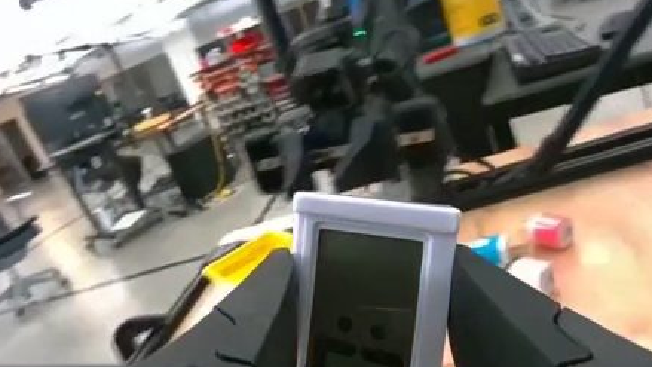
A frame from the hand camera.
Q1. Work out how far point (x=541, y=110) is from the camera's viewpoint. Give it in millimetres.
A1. It's about 840 millimetres away.

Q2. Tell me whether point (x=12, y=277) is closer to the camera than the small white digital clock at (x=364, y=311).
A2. No.

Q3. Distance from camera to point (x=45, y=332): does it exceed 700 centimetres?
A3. No.

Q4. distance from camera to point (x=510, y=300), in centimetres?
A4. 7.7 centimetres.

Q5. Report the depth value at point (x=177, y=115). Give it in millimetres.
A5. Point (x=177, y=115) sits about 5296 millimetres away.

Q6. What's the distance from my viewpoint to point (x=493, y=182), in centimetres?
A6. It's 63.0 centimetres away.

